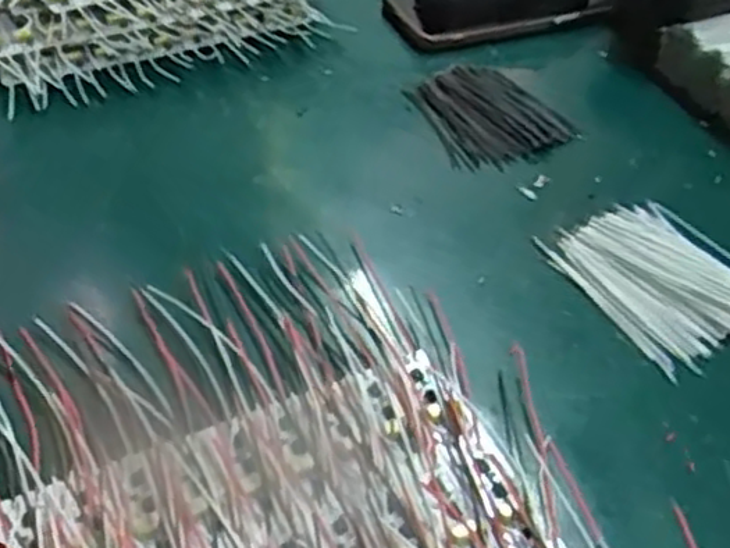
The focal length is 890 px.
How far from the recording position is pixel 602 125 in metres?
0.48

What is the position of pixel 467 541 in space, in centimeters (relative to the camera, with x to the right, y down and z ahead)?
(3.3, 8.6, 28.5)

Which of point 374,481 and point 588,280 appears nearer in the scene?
point 374,481

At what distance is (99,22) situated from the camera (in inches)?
20.43

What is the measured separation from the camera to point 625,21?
53.4 centimetres

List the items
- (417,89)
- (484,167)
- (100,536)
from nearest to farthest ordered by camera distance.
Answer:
(100,536), (484,167), (417,89)

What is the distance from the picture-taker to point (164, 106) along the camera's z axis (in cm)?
50.4

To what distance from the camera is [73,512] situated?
0.29 metres

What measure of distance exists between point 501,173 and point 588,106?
8.2cm

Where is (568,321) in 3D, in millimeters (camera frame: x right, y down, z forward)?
(83, 20, 362)

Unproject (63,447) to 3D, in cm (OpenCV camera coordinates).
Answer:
(-10.6, 6.1, 31.1)

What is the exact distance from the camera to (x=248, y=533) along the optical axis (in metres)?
0.29

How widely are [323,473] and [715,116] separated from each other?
0.31m

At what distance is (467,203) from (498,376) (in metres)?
0.12

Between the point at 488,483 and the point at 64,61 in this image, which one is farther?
the point at 64,61

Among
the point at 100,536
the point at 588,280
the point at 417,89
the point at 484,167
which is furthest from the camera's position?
the point at 417,89

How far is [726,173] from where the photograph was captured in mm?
441

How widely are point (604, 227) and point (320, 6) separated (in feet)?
0.82

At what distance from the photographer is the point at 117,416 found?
32.4 centimetres

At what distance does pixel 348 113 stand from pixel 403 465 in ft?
0.84

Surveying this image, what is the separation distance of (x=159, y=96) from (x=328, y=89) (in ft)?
0.33

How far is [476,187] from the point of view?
0.44m

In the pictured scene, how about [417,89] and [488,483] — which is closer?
[488,483]
